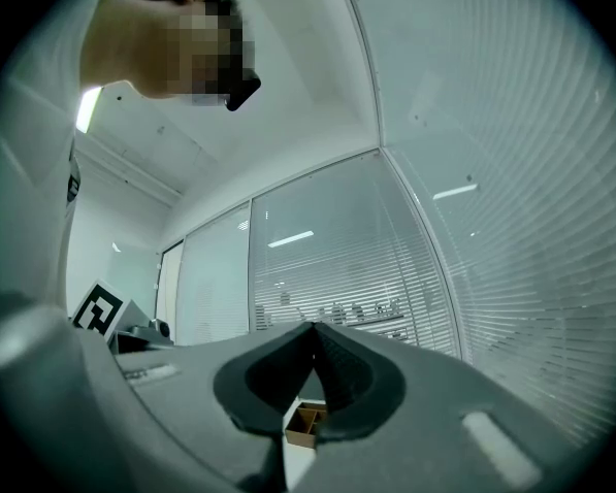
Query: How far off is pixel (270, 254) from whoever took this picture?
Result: About 1.12 m
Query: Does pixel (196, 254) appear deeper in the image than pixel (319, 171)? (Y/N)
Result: Y
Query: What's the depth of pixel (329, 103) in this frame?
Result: About 1.51 m
